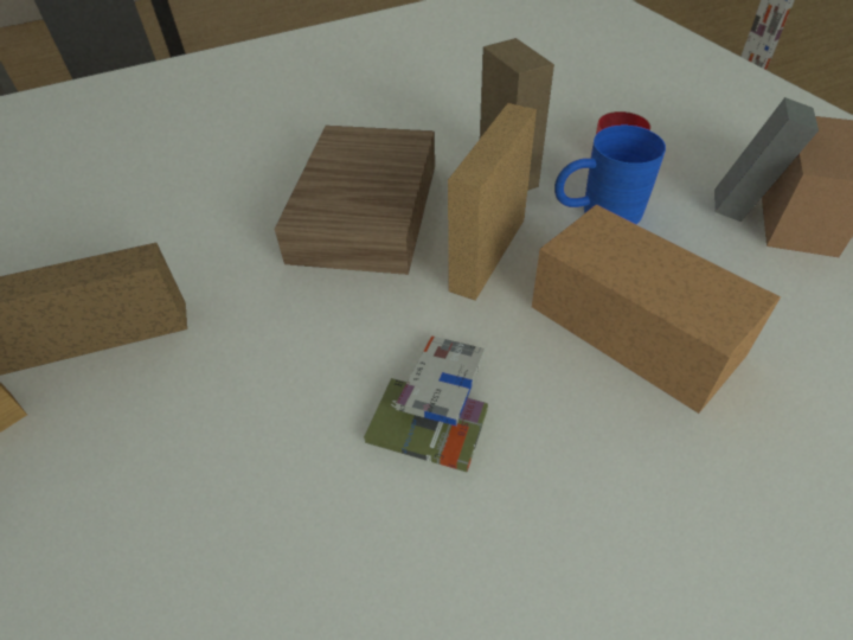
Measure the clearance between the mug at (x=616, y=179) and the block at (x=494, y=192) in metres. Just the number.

0.027

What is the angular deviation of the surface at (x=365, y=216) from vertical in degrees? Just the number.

90

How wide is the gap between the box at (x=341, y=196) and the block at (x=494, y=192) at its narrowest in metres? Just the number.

0.046

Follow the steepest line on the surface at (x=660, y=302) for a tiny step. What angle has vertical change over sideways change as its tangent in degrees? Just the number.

0

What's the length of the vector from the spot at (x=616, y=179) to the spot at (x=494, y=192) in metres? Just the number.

0.152

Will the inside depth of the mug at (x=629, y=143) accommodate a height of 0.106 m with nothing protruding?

no

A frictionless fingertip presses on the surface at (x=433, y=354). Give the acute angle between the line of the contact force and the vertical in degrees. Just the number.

10

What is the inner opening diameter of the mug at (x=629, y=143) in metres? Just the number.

0.068

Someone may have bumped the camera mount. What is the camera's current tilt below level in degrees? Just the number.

48

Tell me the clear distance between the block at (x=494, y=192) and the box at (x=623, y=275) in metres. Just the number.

0.051

